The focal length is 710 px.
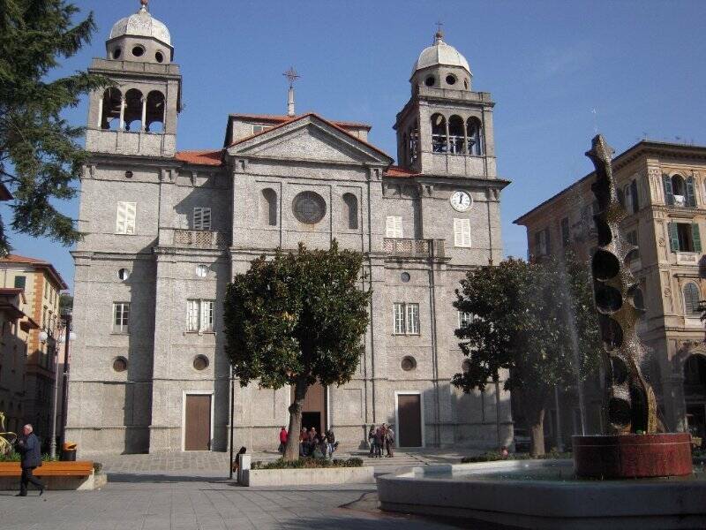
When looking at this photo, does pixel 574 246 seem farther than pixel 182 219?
Yes

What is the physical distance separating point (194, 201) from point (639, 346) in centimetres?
3064

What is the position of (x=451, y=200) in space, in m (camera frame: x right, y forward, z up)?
(5.99, 43.34, 3.95)

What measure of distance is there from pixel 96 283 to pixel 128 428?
790 cm

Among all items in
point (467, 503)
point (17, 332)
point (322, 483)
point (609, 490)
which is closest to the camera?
point (609, 490)

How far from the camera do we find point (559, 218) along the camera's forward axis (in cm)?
5525

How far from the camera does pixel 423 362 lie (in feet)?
131

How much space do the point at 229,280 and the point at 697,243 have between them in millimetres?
28410

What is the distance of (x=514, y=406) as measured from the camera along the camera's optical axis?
5491 cm

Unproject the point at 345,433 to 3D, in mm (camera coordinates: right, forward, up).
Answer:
(-395, 37469, -8847)

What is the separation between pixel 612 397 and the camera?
46.4ft

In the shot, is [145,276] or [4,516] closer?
[4,516]

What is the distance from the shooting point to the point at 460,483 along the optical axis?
1202 cm

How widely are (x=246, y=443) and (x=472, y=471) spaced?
19.0 meters

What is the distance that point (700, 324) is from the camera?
139 ft

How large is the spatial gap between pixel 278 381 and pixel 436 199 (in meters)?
21.2

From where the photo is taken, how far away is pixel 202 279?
38625mm

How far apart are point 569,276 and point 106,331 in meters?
23.6

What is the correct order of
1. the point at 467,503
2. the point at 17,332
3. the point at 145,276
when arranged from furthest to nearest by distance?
the point at 17,332 → the point at 145,276 → the point at 467,503

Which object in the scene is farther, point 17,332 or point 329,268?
point 17,332

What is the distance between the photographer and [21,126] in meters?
22.6

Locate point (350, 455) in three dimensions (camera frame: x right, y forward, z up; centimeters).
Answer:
(-11, 3538, -945)

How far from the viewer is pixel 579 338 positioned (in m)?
29.5
